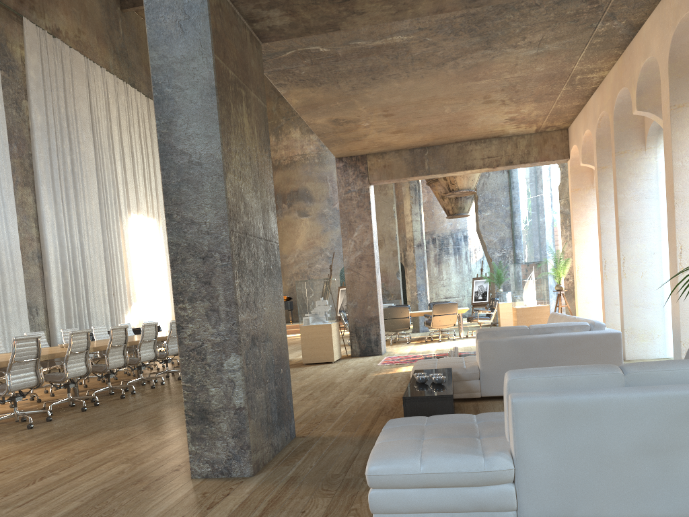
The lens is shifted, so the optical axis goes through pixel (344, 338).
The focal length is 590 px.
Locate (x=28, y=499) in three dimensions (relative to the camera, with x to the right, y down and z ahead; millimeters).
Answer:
(-2058, 1046, 3853)

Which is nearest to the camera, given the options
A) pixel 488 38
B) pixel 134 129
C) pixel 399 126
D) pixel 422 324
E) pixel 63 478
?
pixel 63 478

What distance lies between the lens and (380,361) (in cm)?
1048

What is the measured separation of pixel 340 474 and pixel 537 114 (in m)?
7.89

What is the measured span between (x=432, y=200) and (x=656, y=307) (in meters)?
17.1

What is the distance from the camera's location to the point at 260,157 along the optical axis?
180 inches

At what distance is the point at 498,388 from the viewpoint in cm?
590

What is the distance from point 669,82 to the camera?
5.88 metres

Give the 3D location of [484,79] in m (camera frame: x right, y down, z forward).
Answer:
(1.83, -3.39, 7.76)

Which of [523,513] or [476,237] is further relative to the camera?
[476,237]

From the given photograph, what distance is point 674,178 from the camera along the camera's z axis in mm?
5936

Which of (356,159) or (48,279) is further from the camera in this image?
(48,279)

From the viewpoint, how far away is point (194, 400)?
3.97m

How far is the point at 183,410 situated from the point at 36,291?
972 cm

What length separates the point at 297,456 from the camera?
14.3 ft

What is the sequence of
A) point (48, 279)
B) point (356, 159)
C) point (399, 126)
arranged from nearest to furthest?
point (399, 126), point (356, 159), point (48, 279)

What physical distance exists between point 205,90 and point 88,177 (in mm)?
14639

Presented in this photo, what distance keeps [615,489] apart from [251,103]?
142 inches

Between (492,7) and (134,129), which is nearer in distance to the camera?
(492,7)

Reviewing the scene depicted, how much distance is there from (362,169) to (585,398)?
937cm

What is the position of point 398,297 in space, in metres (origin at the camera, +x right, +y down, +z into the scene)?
(1.67, -1.28, 18.29)

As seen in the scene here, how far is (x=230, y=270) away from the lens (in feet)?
12.7

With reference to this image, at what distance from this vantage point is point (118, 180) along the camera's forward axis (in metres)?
18.2
